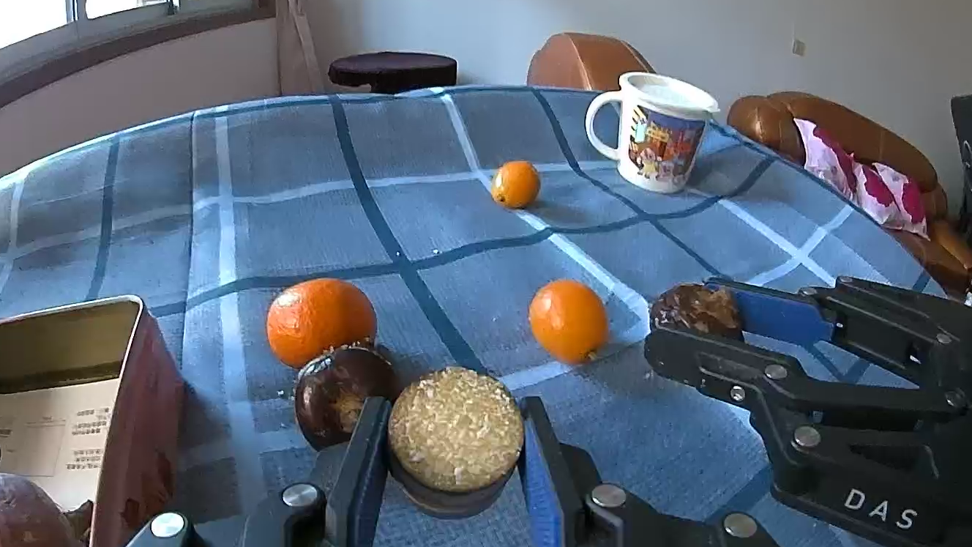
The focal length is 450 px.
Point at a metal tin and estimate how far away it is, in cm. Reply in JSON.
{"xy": [108, 338], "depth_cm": 16.1}
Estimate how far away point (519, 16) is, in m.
2.06
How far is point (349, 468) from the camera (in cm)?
8.7
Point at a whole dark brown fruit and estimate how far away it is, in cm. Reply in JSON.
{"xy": [332, 391], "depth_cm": 15.1}
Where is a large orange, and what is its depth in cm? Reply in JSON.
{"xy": [320, 315], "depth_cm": 17.3}
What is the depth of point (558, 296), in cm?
20.4
